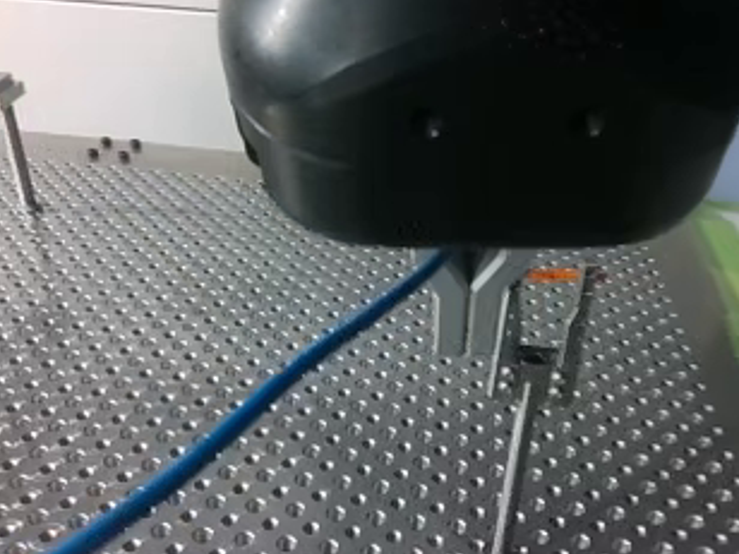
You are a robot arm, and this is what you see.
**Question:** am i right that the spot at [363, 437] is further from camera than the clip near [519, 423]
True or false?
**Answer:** True

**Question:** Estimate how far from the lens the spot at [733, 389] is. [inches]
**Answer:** It's about 17.6 in away.

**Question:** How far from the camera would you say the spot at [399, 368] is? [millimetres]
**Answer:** Roughly 461 mm.

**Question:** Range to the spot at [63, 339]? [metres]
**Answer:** Its depth is about 0.475 m.

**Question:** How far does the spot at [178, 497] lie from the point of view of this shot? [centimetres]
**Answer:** Somewhere near 36.7 cm.

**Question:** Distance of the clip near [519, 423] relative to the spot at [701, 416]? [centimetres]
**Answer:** 20.1 cm

